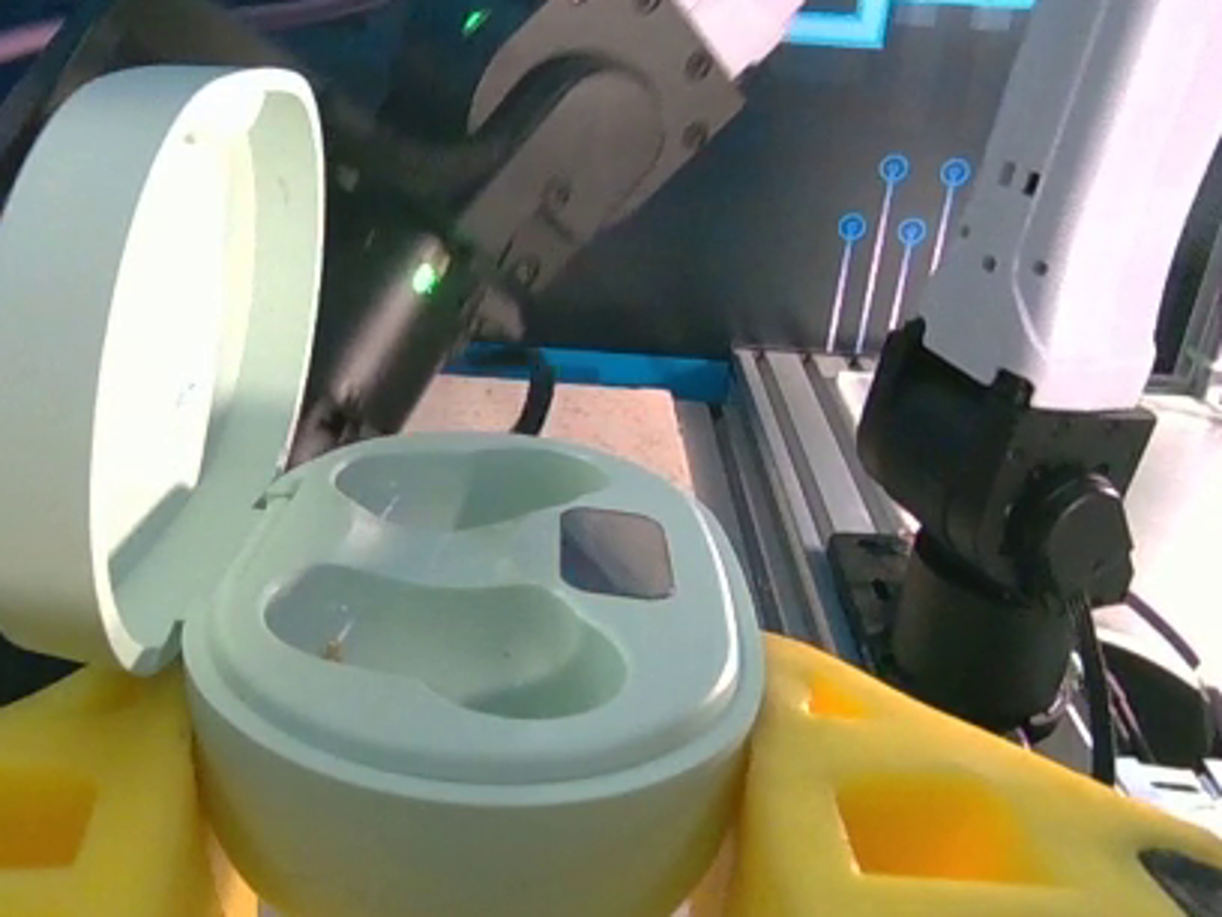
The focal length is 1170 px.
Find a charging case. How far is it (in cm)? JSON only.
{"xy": [465, 651], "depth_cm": 7.9}
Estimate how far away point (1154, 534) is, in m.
0.581
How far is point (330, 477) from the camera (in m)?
0.097
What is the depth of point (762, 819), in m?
0.065
